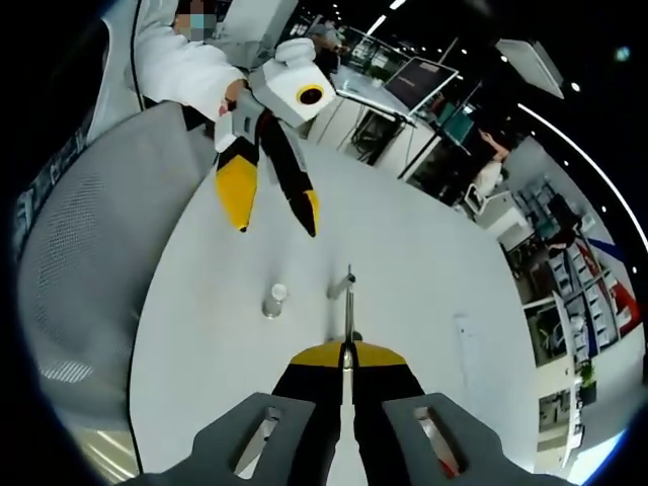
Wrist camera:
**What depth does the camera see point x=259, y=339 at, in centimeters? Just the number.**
23.4

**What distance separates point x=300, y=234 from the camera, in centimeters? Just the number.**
35.3

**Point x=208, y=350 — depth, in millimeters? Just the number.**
195

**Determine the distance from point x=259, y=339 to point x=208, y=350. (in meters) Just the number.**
0.068

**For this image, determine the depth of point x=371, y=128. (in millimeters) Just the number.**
2481

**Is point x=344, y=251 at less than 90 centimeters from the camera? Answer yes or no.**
yes

